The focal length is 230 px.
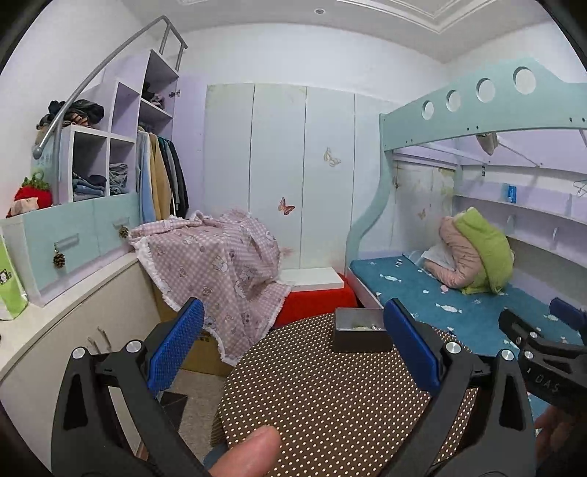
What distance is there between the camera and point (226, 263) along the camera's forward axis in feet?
3.058

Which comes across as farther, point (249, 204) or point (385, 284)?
point (249, 204)

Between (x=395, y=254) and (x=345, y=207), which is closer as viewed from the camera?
(x=345, y=207)

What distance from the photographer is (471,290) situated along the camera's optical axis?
1.133 m

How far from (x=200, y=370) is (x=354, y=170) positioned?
5.811 feet

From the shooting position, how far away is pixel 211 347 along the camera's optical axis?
104.1 centimetres

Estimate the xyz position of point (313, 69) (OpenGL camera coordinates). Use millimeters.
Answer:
(158, 1339, -1442)

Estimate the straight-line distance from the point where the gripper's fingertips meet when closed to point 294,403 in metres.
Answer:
0.326

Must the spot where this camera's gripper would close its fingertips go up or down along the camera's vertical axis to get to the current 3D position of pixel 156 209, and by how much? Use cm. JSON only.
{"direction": "up", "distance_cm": 17.9}

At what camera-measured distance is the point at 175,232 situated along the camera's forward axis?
103.6 cm

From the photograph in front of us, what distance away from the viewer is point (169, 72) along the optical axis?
3.635 ft

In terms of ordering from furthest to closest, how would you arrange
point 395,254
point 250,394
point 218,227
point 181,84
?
point 395,254
point 181,84
point 218,227
point 250,394

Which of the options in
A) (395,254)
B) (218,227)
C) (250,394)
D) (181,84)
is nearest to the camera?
(250,394)

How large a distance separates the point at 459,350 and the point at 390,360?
44.9 centimetres

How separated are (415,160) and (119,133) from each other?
2178 millimetres

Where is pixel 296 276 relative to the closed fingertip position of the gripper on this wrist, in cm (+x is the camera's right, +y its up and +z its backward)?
(2.1, -26.4, -151.7)

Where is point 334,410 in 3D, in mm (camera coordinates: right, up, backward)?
(71, -303, -302)

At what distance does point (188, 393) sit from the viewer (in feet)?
3.020

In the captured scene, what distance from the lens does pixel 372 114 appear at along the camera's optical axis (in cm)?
157.6

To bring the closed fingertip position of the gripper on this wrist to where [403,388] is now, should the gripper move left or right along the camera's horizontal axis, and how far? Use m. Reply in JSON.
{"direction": "right", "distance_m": 0.214}

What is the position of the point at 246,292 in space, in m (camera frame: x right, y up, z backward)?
(-0.262, -0.311, -1.199)

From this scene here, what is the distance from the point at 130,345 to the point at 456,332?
47.78 inches

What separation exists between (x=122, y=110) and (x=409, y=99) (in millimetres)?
2211

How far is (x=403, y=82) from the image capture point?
4.998 feet

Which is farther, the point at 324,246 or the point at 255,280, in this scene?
the point at 324,246

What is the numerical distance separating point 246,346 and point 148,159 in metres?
1.108

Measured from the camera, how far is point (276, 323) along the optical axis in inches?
58.60
